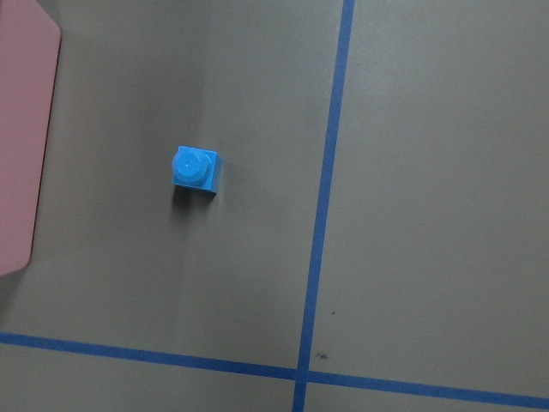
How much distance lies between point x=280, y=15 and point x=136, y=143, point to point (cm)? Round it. around 17 cm
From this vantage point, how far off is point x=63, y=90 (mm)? around 357 mm
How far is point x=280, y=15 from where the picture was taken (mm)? around 358 mm
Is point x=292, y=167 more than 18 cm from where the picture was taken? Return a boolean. true
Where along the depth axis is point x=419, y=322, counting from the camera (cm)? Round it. around 35 cm
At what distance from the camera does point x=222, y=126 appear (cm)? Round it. around 36 cm
